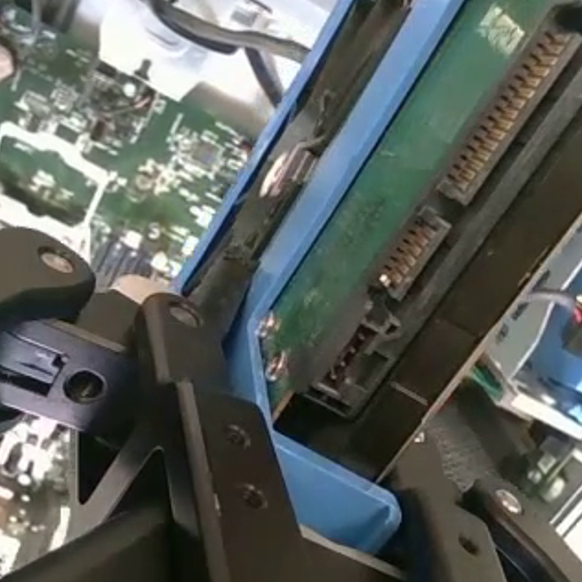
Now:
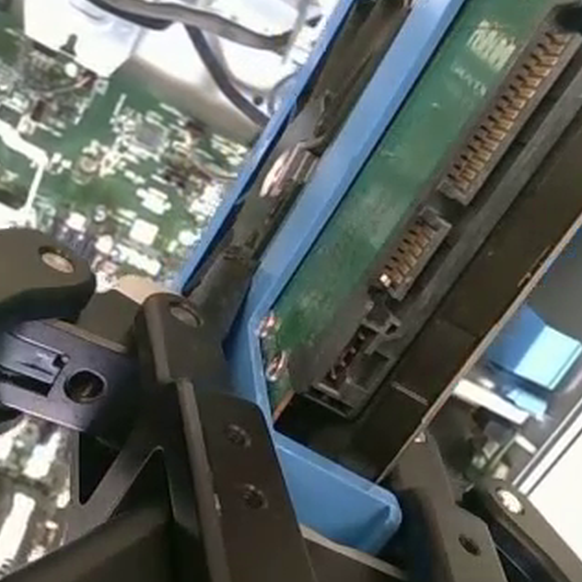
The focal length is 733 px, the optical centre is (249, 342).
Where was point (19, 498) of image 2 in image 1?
[64, 511]
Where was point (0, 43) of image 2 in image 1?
[61, 64]
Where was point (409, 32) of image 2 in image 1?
moved
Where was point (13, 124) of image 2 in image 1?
[73, 143]
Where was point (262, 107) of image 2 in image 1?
hidden
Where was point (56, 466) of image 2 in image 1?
hidden
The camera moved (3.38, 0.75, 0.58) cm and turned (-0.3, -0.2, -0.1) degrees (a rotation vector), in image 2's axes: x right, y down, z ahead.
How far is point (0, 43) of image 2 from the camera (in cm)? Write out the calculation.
Same point in image 1: (61, 64)
Lens distortion: small
Corrected for the turn = (61, 64) rotated by (0.3, 0.2, 0.1) degrees = (64, 60)
Parallax in x = 64 - 0 = 64 px
Pixels from centre = 64 - 249 = -185 px
Depth = (focal length · move right - pixels from centre · move ahead) / parallax = (733 · 3.38 - (-185) · 0.58) / 64 = (2477.54 - (-107.3)) / 64 = 2584.84 / 64 = 40.4 cm
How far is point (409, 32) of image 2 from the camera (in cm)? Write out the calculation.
Same point in image 1: it moved, so can't triangulate
Depth ≈ 13.1 cm
